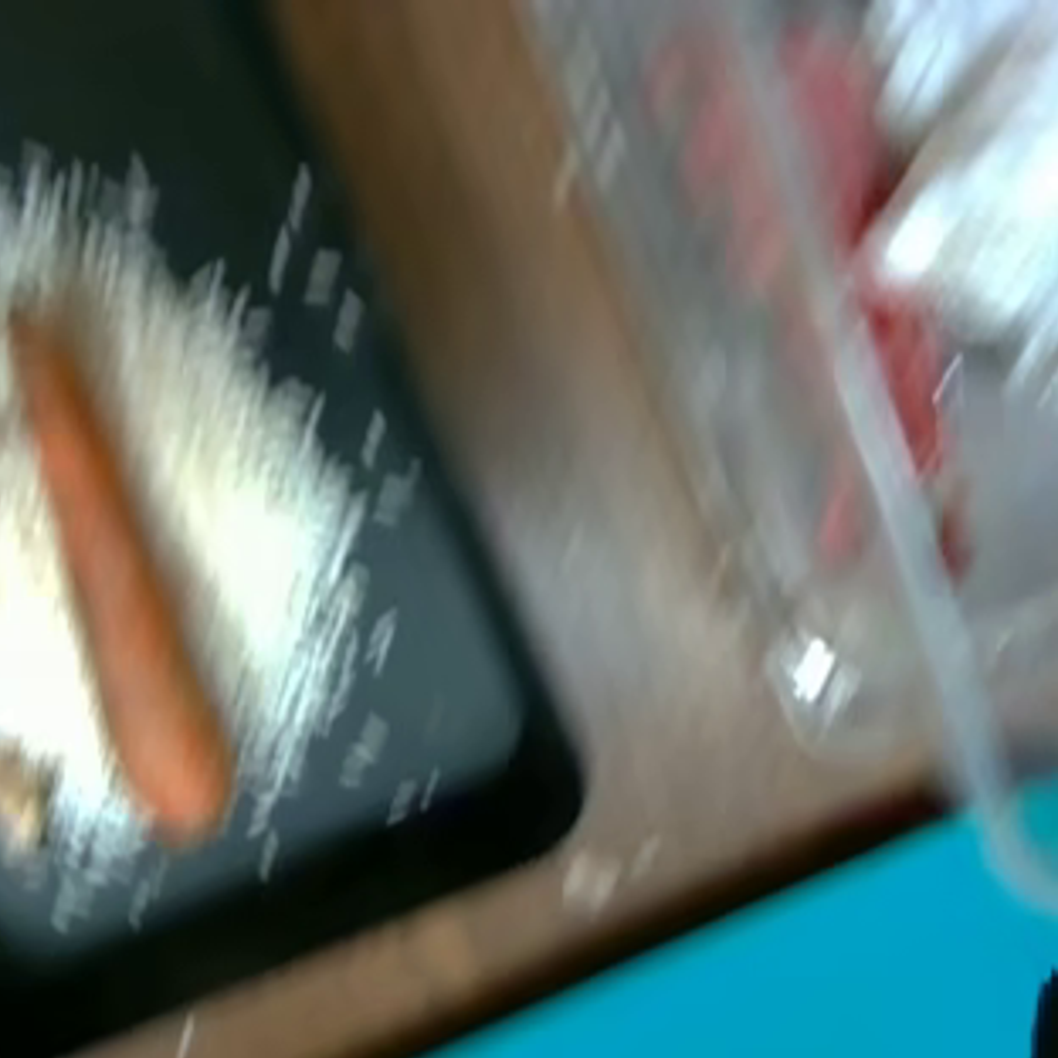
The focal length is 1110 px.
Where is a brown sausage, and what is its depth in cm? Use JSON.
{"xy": [157, 713], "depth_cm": 25.1}
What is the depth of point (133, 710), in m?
0.251
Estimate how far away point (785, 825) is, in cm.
31.6
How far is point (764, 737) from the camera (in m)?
0.308
